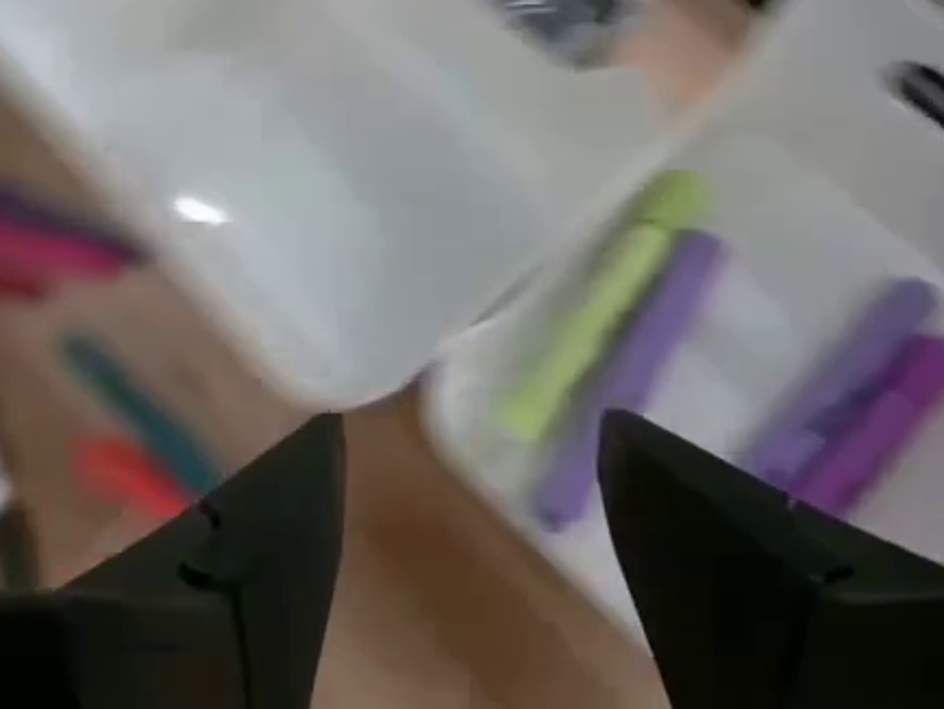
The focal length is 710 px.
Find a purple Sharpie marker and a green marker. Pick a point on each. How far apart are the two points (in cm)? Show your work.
Purple Sharpie marker: pixel (838, 386), depth ≈ 24.4 cm
Green marker: pixel (673, 201), depth ≈ 26.2 cm
Difference in the image plane ≈ 8.5 cm
Depth difference = 26.2 − 24.4 = 1.8 cm
Straight-line distance = √(difference in the image plane² + depth difference²) = √(8.5² + 1.8²) = 8.7 cm
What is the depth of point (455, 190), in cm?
28.1
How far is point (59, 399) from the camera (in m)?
0.27
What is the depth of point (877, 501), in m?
0.24
